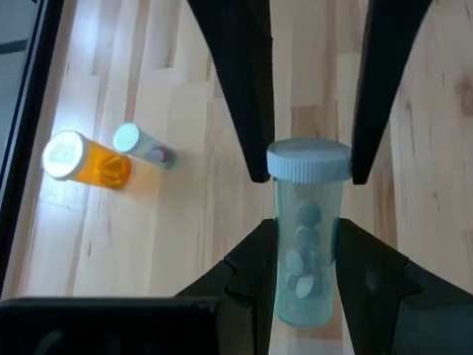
Prompt: With only the camera's flash lighting them and equally reflective surfaces, which should I tell someone will look dimmer, the white cap @ [307, 161] or the orange bottle @ [77, 161]?
Response: the orange bottle

Prompt: Would pulling the white cap @ [307, 161] toward the orange bottle @ [77, 161] mean dragging it to the right in the image?
Response: no

Prompt: If the robot visits the orange bottle @ [77, 161] first and then the white cap @ [307, 161], which way does it travel between them, right or left?
Response: right

